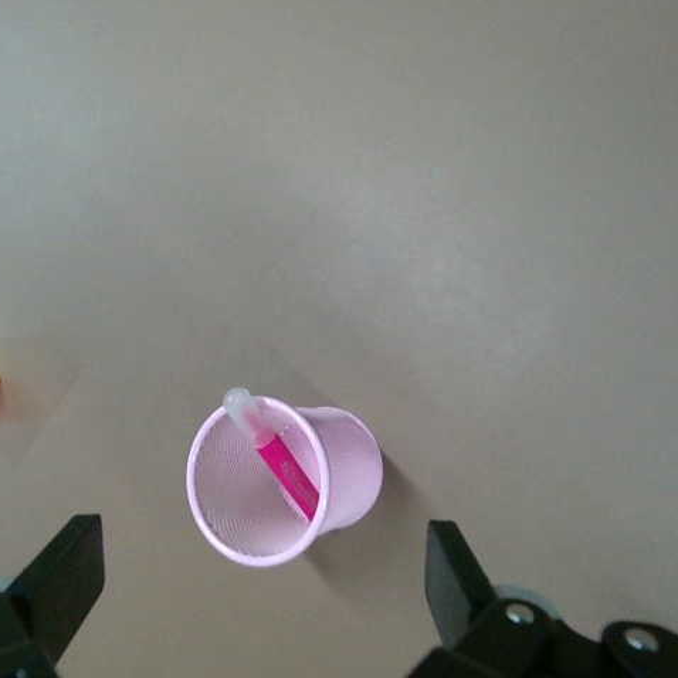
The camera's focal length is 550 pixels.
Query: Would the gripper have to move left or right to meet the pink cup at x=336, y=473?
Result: right
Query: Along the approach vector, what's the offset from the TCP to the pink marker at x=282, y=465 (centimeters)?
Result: approx. 15.6 centimetres
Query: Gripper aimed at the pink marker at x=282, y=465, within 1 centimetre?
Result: no
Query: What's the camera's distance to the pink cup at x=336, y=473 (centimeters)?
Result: approx. 29.5 centimetres
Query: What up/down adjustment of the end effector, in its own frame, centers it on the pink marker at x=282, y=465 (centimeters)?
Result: down: 2.3 centimetres
